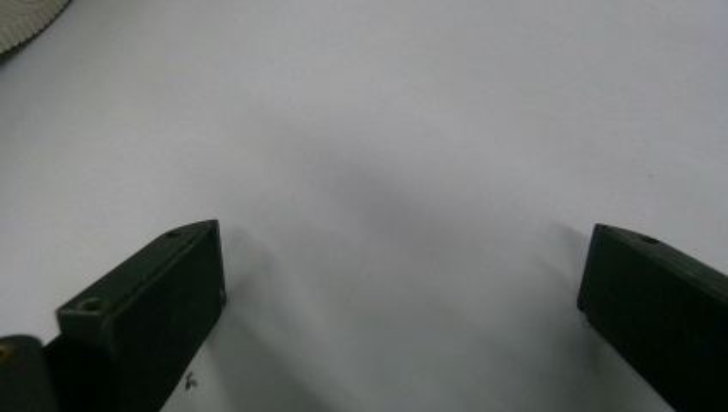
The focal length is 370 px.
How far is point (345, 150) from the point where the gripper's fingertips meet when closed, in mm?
31

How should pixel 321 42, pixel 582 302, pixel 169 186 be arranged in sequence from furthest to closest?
pixel 321 42, pixel 169 186, pixel 582 302

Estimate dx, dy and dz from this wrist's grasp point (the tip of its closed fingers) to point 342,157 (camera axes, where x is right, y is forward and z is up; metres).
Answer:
(-0.015, 0.006, 0.024)

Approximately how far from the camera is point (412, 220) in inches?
4.28

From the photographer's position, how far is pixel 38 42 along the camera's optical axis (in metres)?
0.141

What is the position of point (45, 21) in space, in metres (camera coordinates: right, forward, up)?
(-0.121, 0.142, 0.071)

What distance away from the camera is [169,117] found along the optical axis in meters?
0.125

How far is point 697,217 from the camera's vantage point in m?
0.109

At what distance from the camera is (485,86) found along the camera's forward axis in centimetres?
13.1

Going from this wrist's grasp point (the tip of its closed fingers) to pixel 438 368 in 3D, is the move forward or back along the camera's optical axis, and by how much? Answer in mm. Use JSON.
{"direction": "back", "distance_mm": 21}

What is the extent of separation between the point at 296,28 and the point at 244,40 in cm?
2.0

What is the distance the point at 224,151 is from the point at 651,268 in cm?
11.4

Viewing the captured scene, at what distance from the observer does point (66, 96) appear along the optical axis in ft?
0.425

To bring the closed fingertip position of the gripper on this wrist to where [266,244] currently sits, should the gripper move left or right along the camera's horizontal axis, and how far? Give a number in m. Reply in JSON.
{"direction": "left", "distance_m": 0.036}

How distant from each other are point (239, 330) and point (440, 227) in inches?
2.41

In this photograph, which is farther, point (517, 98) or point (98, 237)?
point (517, 98)

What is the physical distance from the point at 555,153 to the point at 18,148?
17.4cm

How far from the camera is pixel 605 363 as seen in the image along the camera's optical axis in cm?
9.2

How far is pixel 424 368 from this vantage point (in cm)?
9.2

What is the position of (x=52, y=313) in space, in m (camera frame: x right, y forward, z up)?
(-0.078, 0.092, -0.027)

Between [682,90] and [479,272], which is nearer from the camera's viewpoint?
[479,272]

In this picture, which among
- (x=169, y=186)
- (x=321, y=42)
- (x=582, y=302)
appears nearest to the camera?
(x=582, y=302)

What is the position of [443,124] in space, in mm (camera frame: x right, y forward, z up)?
(27, 124, 27)

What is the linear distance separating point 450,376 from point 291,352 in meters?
0.040

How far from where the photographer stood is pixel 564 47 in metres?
0.139

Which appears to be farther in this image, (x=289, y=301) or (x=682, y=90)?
(x=682, y=90)

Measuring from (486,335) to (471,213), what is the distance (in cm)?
3.4
